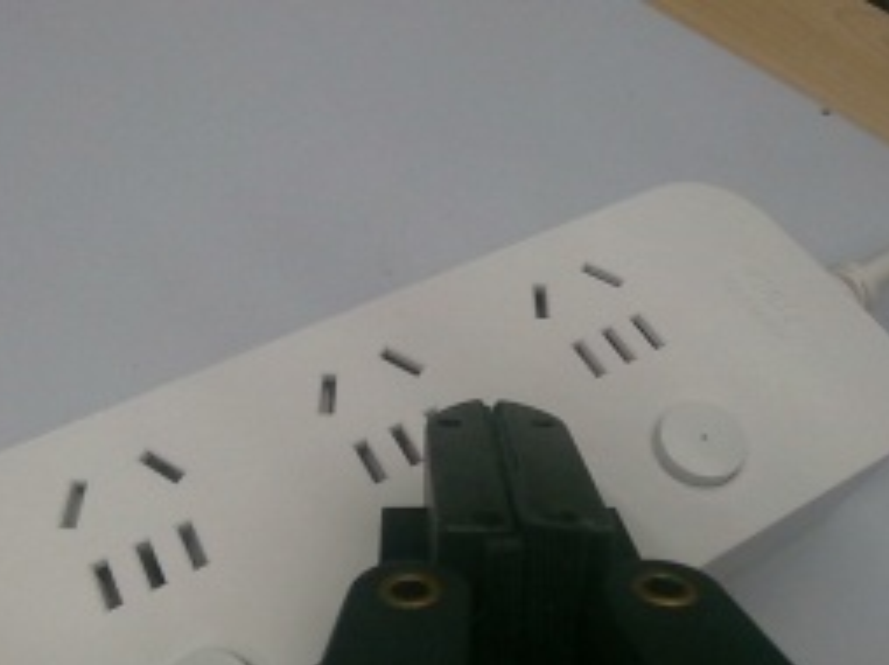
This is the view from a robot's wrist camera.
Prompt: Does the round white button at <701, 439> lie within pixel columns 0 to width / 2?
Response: No

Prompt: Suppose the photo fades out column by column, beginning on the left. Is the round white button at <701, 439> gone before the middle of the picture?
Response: No

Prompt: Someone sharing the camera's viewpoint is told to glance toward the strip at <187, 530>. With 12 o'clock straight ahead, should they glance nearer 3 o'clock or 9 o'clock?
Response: 9 o'clock

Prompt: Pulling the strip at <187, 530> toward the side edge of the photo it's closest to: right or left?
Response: Left

